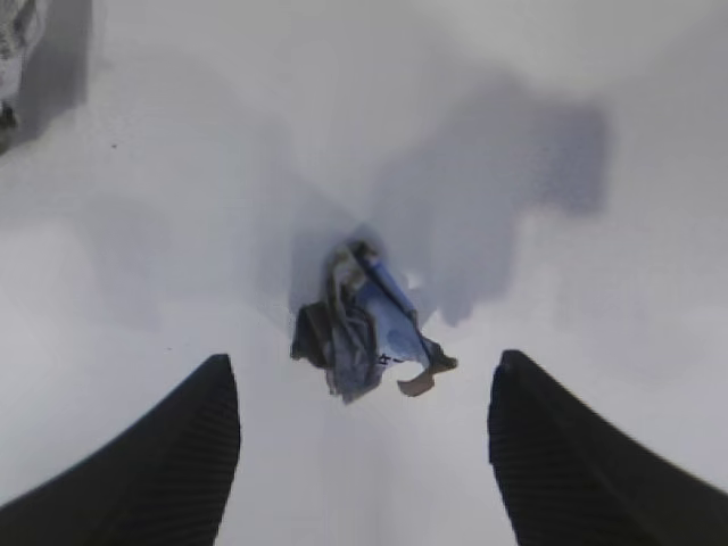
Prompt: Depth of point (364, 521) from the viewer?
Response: About 0.165 meters

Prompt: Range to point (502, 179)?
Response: About 0.140 meters

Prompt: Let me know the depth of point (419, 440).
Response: About 0.159 meters

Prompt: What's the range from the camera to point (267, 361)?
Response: About 0.151 meters

